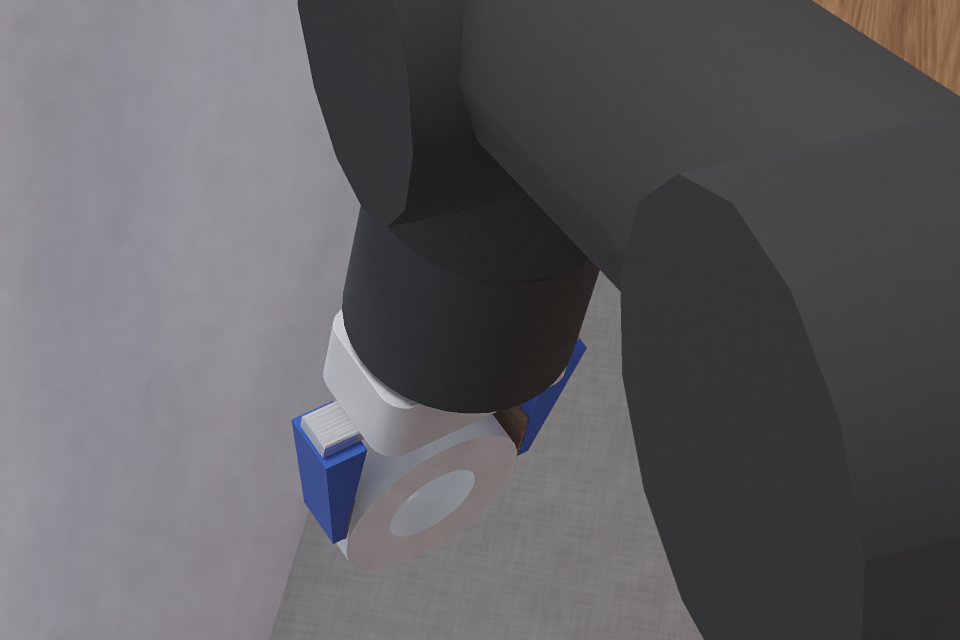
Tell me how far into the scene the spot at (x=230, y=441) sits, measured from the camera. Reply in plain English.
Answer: Close to 172.5cm.
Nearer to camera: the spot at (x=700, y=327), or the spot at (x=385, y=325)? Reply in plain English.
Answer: The spot at (x=700, y=327), it seems.
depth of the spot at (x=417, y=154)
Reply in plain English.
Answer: Maybe 62.5cm.
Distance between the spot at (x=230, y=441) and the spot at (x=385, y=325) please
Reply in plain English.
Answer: Estimated: 99.5cm.
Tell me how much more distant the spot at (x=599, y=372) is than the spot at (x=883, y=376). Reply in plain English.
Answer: Looks like 180.2cm.
